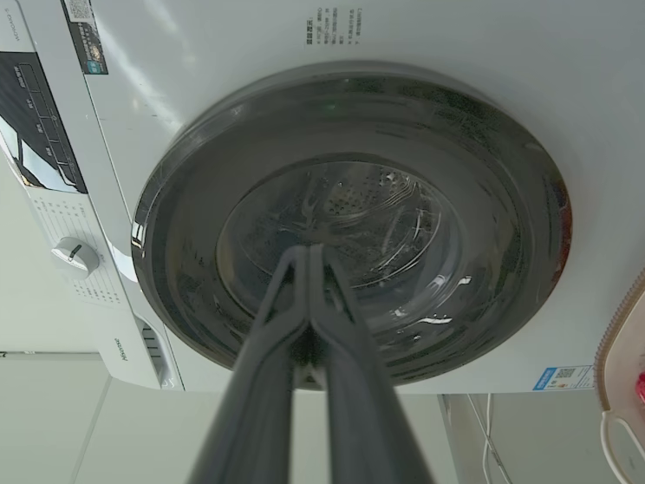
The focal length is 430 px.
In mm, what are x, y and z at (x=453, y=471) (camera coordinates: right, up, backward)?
(387, -680, -1287)

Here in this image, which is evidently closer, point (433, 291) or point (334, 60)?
point (334, 60)

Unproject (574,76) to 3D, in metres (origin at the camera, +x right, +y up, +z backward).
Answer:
(0.229, 0.151, -0.395)

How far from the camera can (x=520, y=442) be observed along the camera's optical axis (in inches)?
43.02

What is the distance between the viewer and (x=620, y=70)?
39.3cm

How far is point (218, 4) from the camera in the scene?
34.2cm

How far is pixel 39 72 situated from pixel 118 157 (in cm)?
10.2

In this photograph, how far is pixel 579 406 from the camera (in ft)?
2.798

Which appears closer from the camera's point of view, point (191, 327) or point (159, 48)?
point (159, 48)

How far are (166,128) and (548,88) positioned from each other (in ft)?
1.199

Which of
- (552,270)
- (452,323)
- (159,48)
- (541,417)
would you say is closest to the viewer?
(159,48)

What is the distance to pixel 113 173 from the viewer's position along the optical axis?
0.449 meters

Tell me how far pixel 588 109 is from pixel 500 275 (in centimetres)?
19.8

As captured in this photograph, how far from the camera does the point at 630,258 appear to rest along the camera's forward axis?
1.782ft

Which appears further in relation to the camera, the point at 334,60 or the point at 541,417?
the point at 541,417

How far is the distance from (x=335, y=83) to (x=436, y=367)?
17.49 inches

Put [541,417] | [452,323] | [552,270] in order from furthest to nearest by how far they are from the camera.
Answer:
[541,417]
[452,323]
[552,270]

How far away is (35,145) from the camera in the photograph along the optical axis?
42.7 cm

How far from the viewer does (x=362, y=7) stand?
13.76 inches

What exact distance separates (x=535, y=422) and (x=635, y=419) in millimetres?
543

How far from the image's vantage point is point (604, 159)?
45.0cm

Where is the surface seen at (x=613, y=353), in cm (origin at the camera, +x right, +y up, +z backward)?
(36.4, -14.0, -54.8)

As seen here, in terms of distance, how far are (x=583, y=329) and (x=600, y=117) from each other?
13.37 inches
